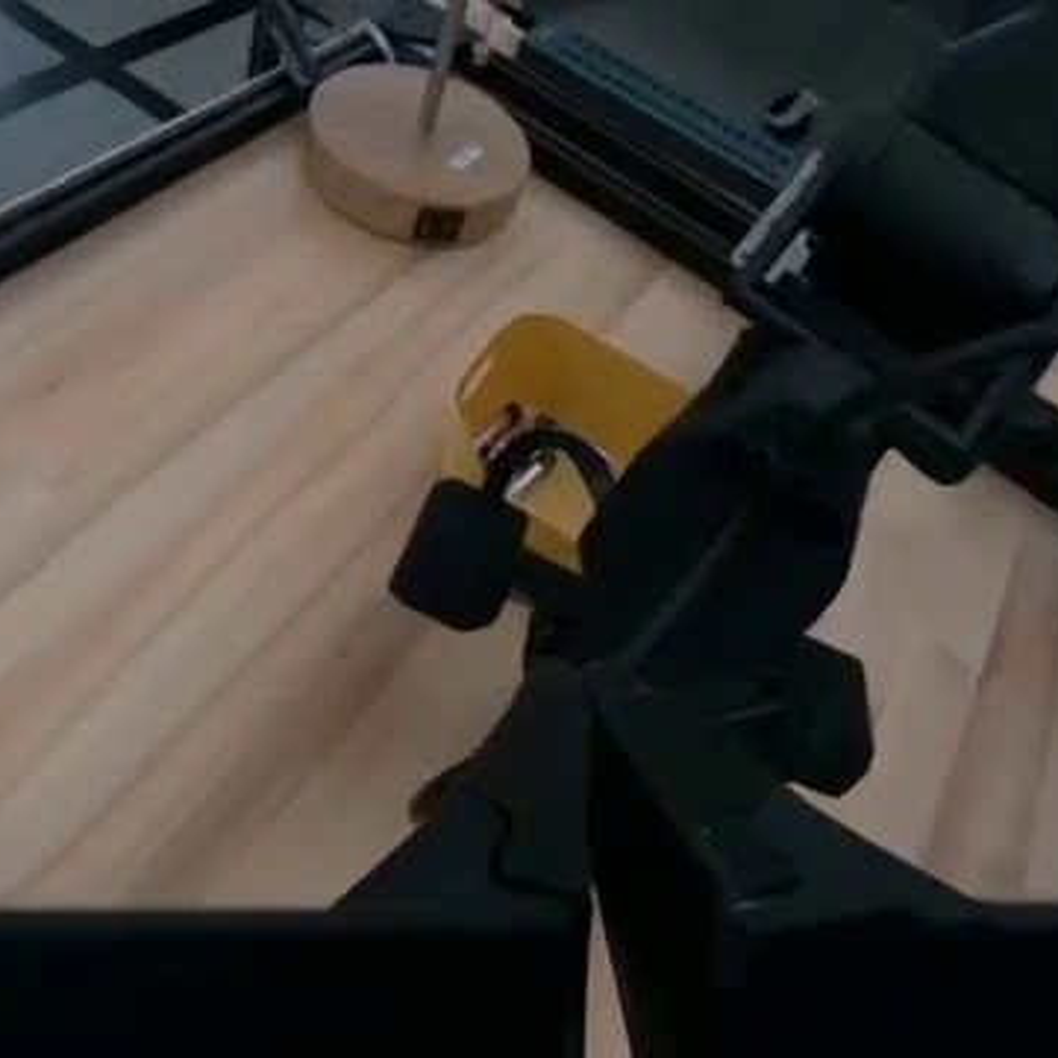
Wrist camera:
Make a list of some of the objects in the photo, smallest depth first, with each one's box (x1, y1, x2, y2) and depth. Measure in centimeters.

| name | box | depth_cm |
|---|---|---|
| yellow plastic basket | [441, 314, 688, 573] | 49.7 |
| round wooden lamp base | [306, 65, 532, 244] | 55.1 |

